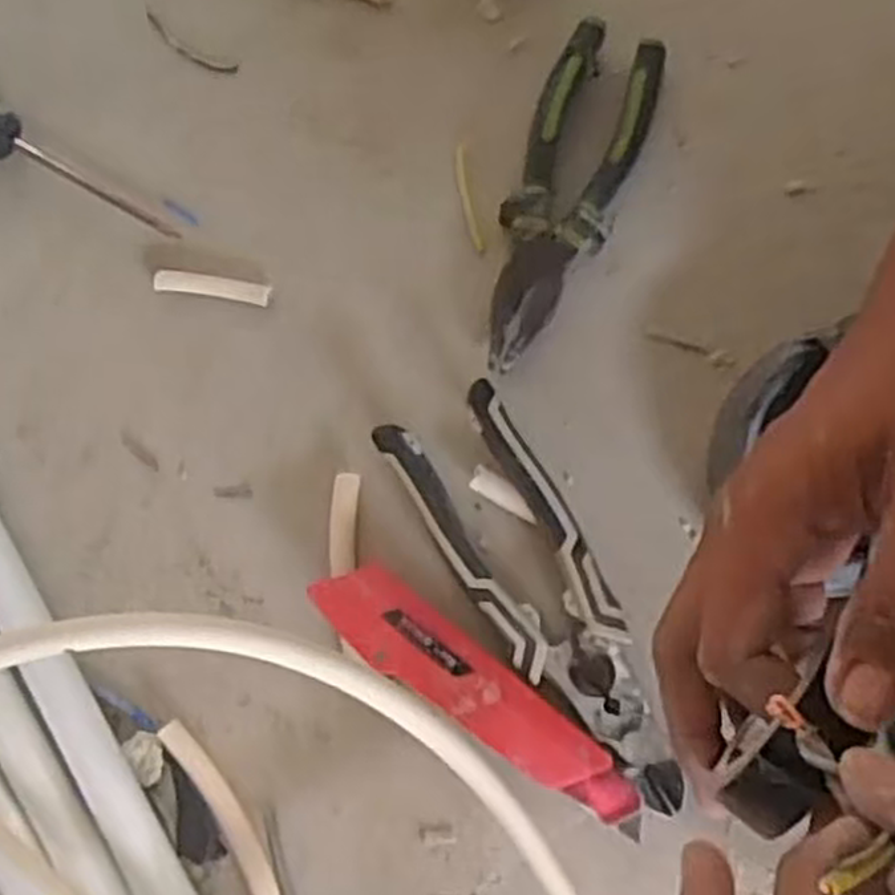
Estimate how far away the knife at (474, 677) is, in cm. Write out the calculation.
Edge pixels: (330, 579), (628, 819)
Physical span parallel to the image plane ~ 15.7 cm
Span in the image = sqrt((628 - 330)**2 + (819 - 579)**2) = 383 px
Focal length ~ 1000 px
Depth = focal length * physical span / span in the image = 1000 * 15.7 / 383 = 41.0 cm
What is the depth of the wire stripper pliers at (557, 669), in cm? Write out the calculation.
Edge pixels: (376, 427), (674, 813)
Physical span parallel to the image plane ~ 20.2 cm
Span in the image = sqrt((674 - 376)**2 + (813 - 427)**2) = 488 px
Depth = focal length * physical span / span in the image = 1000 * 20.2 / 488 = 41.4 cm
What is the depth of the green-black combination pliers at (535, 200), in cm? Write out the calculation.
Edge pixels: (604, 29), (488, 364)
Physical span parallel to the image plane ~ 16.6 cm
Span in the image = sqrt((604 - 488)**2 + (364 - 29)**2) = 355 px
Depth = focal length * physical span / span in the image = 1000 * 16.6 / 355 = 46.8 cm
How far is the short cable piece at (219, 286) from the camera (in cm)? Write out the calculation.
Edge pixels: (152, 278), (271, 296)
Physical span parallel to the image plane ~ 5.7 cm
Span in the image = sqrt((271 - 152)**2 + (296 - 278)**2) = 120 px
Depth = focal length * physical span / span in the image = 1000 * 5.7 / 120 = 47.5 cm
